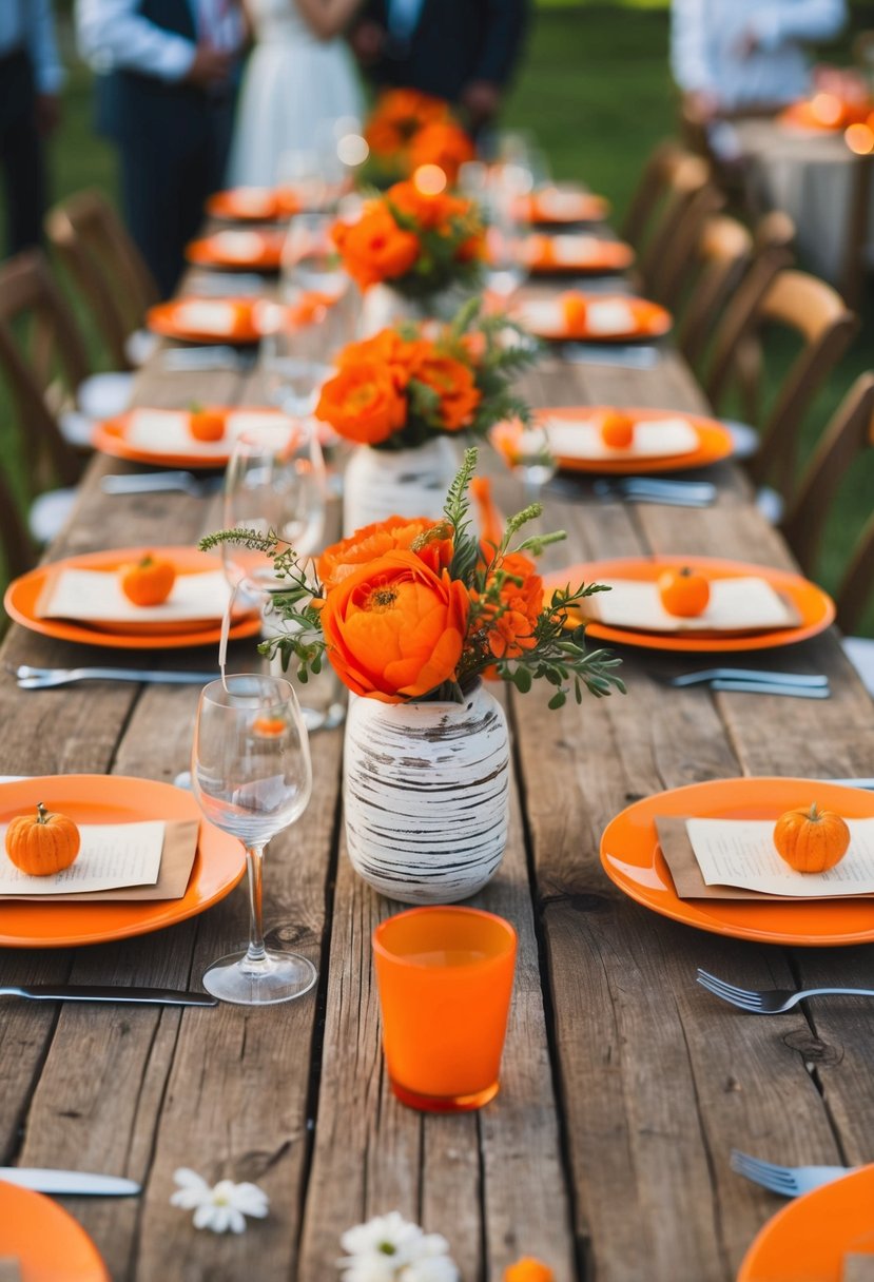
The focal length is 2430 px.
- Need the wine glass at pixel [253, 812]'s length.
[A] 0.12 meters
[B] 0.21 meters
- B
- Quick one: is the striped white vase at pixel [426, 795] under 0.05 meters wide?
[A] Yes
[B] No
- B
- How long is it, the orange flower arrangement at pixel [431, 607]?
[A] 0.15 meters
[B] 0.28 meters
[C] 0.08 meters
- B
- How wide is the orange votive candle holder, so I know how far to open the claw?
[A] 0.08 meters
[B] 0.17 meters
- A
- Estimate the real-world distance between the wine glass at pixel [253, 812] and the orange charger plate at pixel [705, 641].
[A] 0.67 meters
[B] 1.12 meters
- A
